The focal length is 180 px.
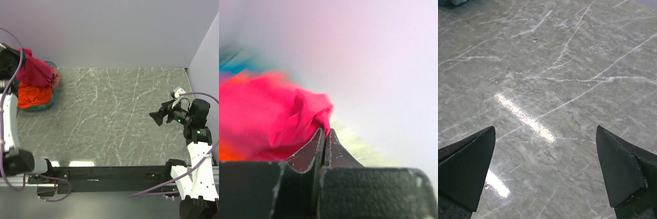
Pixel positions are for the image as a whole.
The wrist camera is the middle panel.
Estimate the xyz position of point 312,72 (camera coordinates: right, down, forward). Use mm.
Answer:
(-47, -112, 540)

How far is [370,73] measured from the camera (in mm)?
487

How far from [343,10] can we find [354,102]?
11.20 inches

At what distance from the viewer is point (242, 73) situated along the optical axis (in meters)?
0.496

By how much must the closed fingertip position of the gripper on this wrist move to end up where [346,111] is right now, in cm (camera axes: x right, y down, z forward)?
(6.3, -1.1, 48.1)

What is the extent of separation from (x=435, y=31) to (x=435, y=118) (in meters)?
0.281

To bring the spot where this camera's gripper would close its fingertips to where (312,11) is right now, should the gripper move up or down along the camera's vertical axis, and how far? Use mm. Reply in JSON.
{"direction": "up", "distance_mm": 241}

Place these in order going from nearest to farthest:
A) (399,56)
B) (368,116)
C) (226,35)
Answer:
(399,56), (226,35), (368,116)

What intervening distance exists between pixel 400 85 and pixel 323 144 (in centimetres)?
43.3

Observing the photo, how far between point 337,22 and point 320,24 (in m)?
0.043

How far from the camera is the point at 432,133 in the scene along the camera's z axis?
23.24 inches

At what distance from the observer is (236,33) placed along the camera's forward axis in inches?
19.94

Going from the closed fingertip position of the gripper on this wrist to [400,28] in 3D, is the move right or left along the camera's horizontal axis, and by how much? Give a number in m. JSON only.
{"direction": "right", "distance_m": 0.157}

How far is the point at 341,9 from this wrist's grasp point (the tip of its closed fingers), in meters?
0.335

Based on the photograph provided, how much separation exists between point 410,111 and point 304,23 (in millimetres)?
398

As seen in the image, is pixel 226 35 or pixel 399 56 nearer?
pixel 399 56

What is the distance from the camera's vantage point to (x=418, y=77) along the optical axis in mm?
454

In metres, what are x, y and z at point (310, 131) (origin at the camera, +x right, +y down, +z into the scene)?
(-0.015, 0.018, 0.151)

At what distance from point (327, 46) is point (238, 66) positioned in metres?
0.254

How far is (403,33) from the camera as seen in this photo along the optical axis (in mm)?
385

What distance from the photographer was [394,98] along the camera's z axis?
527 millimetres

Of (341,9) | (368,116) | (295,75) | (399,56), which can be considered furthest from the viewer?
(368,116)

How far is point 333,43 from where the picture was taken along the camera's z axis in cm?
45.1

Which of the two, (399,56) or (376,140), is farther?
(376,140)

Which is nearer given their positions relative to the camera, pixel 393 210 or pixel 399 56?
pixel 393 210

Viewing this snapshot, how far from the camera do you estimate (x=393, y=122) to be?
60.7 cm

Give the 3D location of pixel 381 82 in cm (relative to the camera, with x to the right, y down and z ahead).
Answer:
(14.9, -7.7, 49.6)
